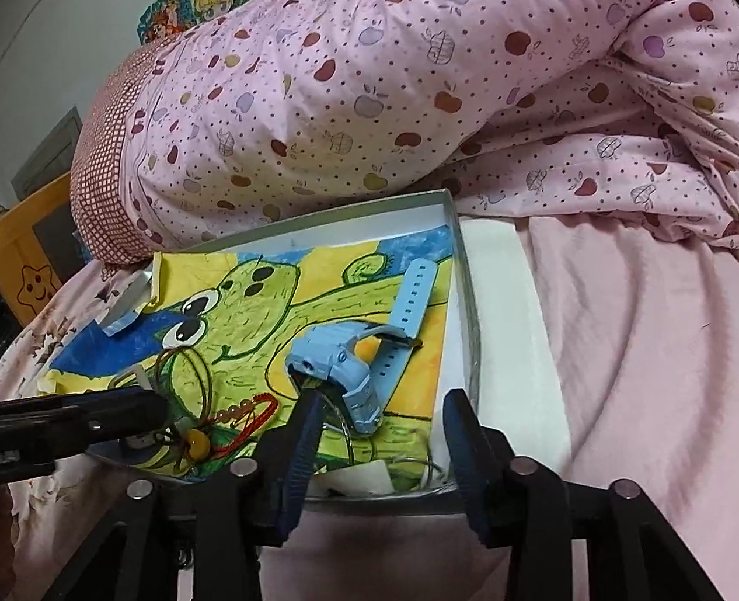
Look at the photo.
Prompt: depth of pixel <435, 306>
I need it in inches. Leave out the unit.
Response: 9.0

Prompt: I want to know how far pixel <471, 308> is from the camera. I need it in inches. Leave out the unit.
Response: 6.9

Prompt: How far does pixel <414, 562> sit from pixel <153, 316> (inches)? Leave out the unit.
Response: 13.8

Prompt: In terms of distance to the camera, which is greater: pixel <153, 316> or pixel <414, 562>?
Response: pixel <153, 316>

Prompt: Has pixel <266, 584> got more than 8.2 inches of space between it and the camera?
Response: Nope.

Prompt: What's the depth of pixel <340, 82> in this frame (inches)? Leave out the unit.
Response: 8.6

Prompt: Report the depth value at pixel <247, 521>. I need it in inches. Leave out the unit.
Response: 2.5

